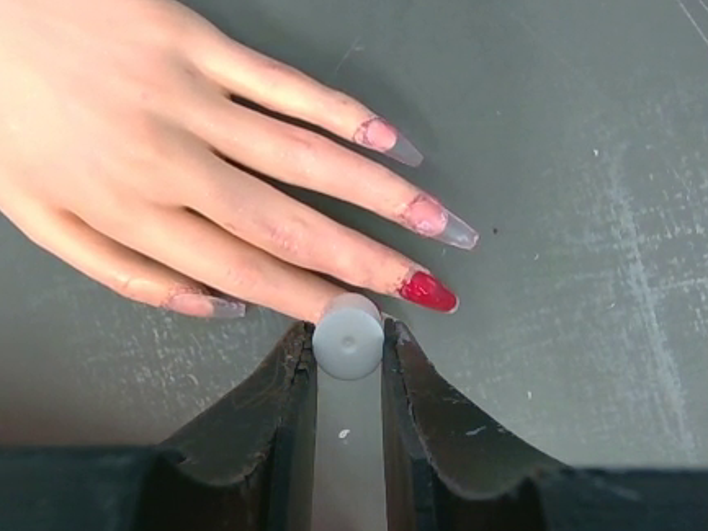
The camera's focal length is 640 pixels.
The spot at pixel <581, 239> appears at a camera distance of 20.3 cm.
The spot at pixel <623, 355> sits 20.7 cm from the camera.
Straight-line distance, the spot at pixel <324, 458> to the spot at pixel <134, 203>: 12.7 cm.
